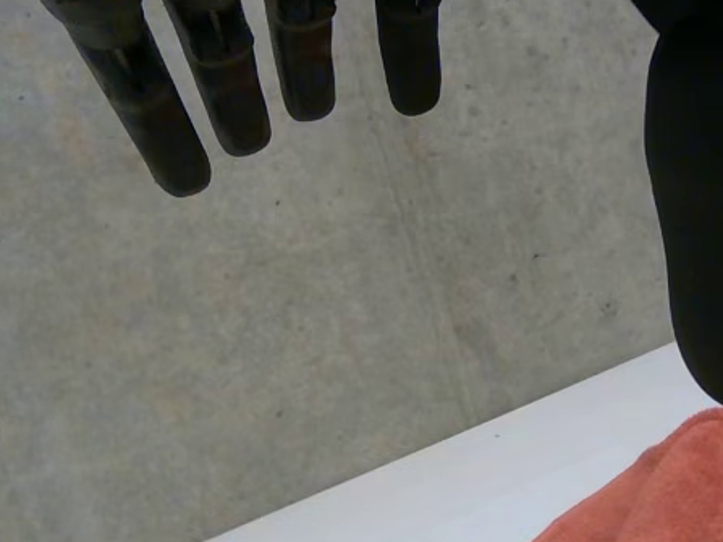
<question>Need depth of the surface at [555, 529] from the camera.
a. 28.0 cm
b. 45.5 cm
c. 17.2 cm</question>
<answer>b</answer>
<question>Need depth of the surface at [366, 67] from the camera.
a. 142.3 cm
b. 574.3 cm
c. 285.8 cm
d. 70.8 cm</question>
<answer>d</answer>
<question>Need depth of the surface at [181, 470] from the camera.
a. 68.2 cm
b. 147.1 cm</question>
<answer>a</answer>
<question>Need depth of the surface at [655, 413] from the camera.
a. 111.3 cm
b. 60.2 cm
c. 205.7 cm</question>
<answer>b</answer>
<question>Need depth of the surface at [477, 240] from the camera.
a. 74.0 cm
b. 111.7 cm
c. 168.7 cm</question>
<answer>a</answer>
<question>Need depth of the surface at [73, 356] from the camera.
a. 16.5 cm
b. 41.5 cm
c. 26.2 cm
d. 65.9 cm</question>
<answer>d</answer>
